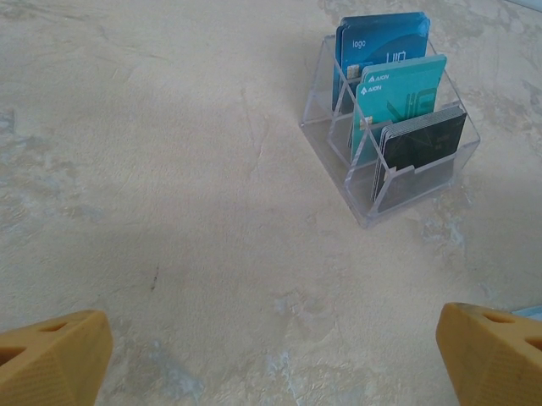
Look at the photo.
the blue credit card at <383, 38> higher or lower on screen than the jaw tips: higher
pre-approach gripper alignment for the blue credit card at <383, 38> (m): right: 0.078 / up: 0.074
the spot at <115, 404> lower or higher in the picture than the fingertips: lower
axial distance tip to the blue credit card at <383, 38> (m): 0.185
